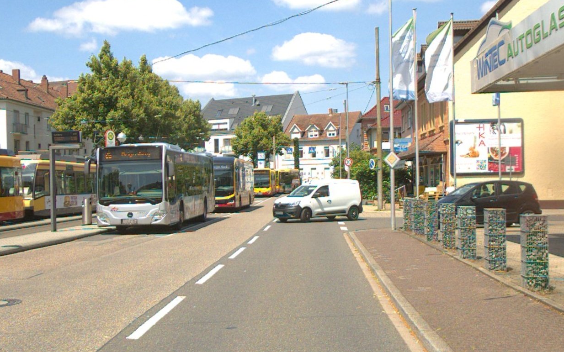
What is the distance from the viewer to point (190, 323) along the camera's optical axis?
8.16 m

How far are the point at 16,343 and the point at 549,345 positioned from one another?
501cm

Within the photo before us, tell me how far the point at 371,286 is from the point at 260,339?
15.4 ft

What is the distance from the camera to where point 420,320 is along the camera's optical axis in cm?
800

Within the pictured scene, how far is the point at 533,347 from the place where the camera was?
671 cm

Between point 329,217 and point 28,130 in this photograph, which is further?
point 28,130

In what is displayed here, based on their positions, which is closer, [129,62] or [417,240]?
[417,240]

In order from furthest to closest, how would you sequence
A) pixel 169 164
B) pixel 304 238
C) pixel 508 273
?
pixel 169 164
pixel 304 238
pixel 508 273

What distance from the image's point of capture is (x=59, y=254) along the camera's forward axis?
16903mm

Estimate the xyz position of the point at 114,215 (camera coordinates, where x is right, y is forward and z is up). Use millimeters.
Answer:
(-5716, 24827, -1295)

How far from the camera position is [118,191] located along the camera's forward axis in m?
26.0

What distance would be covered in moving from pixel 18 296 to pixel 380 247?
9.77 m

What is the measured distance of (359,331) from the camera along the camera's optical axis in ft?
25.7

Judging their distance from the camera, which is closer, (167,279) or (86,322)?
(86,322)

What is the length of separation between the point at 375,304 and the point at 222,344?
10.9 feet

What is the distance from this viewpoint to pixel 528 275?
10355mm

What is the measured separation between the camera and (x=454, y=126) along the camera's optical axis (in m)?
40.1

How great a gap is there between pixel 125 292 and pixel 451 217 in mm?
9121

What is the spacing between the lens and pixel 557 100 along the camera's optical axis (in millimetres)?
40082

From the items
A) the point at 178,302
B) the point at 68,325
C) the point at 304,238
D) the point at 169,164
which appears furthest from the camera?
the point at 169,164

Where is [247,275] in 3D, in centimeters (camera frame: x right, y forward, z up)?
(-63, 1318, -169)

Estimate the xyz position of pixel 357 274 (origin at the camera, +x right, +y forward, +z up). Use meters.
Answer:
(1.36, 13.40, -1.70)

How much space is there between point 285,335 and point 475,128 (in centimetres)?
3437
